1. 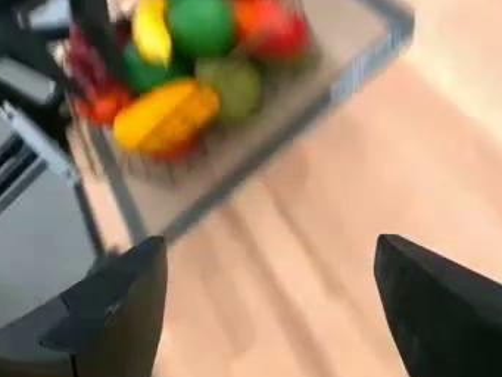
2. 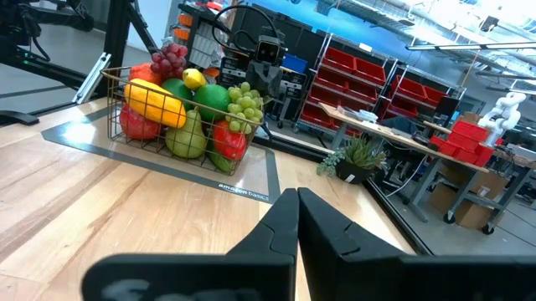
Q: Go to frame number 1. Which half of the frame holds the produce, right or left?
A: Left.
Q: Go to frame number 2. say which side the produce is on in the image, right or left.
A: Left.
